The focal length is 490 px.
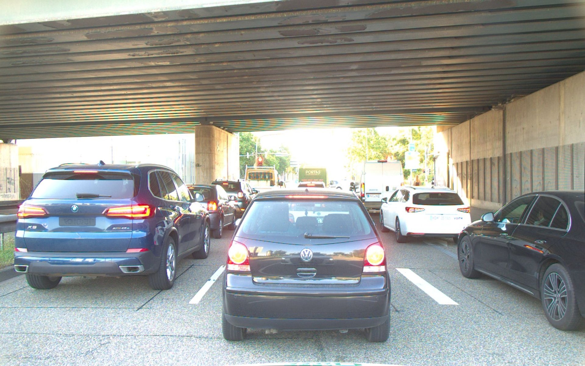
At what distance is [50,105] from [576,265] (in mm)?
23660

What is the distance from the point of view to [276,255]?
4346 millimetres

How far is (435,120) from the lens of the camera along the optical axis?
3244cm

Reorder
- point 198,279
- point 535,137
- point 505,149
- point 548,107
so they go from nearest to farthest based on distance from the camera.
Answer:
1. point 198,279
2. point 548,107
3. point 535,137
4. point 505,149

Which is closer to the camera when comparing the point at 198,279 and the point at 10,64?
the point at 198,279

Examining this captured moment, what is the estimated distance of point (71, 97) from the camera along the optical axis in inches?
840

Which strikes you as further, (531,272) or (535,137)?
(535,137)

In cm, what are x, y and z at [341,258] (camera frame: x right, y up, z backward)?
(38, -65, -429)

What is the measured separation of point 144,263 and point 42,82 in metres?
14.9

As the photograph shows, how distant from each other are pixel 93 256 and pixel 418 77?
567 inches

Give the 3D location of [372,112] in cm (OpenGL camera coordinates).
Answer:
(440, 376, -2879)

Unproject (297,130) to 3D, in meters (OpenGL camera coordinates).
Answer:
(-0.02, 3.56, -36.85)

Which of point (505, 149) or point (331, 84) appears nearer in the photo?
point (331, 84)

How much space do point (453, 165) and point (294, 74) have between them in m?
17.1

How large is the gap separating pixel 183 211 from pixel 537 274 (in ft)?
16.9

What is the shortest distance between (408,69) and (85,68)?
10602 mm

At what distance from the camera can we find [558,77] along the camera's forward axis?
1854 cm

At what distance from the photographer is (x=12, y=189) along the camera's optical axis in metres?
41.4

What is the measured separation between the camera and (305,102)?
23.7 metres

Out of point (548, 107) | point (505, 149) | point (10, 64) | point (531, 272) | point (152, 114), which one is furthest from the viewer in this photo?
point (152, 114)

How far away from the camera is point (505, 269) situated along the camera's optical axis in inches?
272

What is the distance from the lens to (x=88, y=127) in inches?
1327

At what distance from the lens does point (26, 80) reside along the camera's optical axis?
17.3 m
